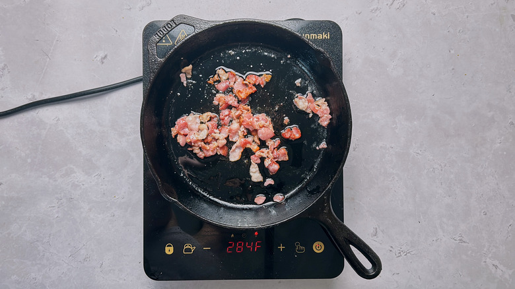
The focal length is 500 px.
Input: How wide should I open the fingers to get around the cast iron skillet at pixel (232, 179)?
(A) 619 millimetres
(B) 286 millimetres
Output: B
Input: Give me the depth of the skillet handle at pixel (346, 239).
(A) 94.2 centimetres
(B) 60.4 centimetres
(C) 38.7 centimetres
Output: B
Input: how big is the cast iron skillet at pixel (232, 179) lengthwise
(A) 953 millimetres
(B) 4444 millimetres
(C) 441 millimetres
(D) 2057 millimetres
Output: C
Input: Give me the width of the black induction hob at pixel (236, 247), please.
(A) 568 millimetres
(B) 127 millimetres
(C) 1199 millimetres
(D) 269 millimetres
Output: D
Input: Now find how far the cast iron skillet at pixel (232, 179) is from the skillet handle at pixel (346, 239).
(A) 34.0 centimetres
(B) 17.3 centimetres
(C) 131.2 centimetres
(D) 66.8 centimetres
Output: B
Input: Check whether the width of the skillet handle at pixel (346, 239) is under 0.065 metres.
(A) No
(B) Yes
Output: B
